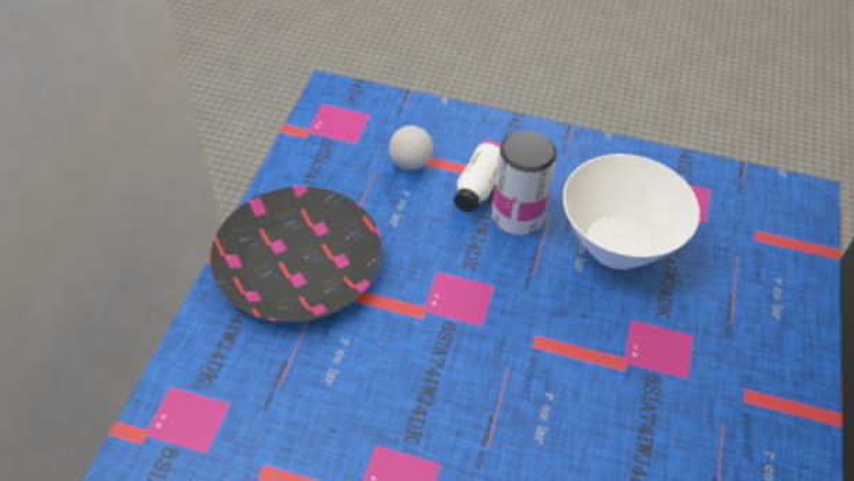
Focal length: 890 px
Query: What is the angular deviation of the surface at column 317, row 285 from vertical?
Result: about 90 degrees
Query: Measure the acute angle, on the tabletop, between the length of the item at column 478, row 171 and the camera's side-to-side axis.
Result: about 66 degrees
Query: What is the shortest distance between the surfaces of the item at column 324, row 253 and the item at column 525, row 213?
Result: about 14.6 cm
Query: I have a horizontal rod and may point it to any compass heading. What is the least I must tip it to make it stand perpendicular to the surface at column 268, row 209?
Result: about 59 degrees
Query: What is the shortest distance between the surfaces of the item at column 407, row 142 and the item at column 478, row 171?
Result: about 4.8 cm
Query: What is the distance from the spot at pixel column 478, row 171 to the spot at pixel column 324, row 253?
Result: about 21.6 cm
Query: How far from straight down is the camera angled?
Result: about 38 degrees
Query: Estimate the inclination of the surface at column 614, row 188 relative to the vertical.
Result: about 29 degrees
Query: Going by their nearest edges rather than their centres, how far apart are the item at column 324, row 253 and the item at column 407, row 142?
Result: about 8.5 cm
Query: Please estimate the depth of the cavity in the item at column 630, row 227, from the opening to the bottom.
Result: about 7.2 cm
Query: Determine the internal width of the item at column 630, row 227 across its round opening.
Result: about 15.3 cm
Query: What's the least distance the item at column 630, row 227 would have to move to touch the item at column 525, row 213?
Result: about 1.7 cm
